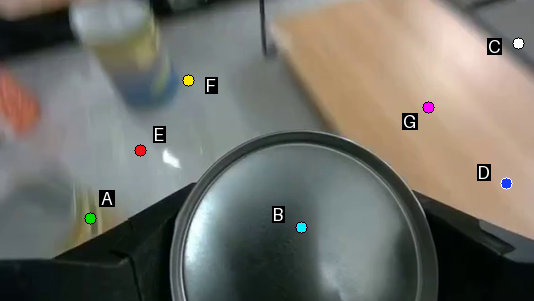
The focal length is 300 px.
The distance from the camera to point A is 186 mm.
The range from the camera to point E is 301 mm.
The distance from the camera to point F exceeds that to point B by 266 mm.
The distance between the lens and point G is 260 mm.
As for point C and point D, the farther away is point C.
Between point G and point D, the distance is 84 mm.
